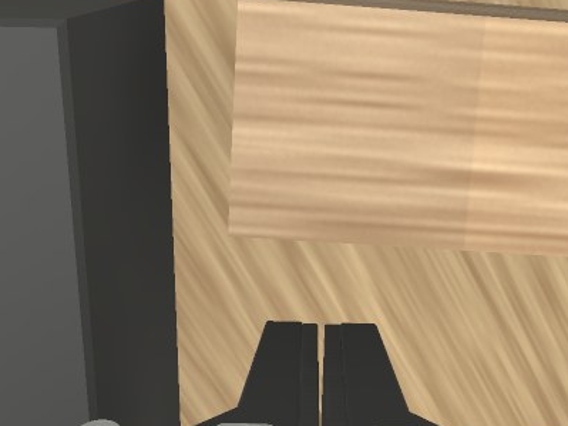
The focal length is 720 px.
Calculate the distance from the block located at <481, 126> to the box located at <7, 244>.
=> 5.9 cm
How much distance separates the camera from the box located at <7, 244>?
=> 8.0 cm
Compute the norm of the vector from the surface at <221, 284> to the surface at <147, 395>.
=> 3.2 cm
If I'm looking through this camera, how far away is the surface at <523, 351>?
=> 15.0 cm
